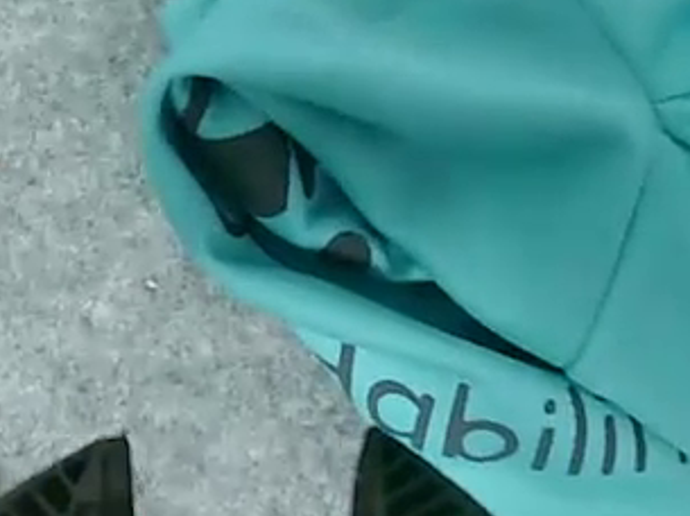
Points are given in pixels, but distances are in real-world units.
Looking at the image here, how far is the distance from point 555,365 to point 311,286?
0.158 ft

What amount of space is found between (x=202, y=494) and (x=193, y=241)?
2.25 inches

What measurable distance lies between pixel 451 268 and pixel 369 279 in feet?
0.05

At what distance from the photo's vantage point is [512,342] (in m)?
0.20

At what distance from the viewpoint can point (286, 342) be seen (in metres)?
0.21

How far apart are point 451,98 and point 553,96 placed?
0.058 feet

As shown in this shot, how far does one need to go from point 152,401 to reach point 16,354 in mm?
30

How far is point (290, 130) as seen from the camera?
0.19 m

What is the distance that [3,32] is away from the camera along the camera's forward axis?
190 millimetres

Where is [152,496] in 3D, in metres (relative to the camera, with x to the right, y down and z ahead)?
(-0.040, 0.050, 0.213)

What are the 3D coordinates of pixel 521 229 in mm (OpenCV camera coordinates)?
(32, -5, 197)

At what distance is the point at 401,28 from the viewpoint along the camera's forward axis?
18.6 centimetres

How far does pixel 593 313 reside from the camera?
0.20m

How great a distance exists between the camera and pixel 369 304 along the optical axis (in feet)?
0.64

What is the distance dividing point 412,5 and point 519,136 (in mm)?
30

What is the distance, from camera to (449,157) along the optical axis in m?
0.19

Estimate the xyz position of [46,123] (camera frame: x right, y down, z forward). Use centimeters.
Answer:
(-5.7, -2.6, 19.4)

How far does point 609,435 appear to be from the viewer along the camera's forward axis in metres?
0.21
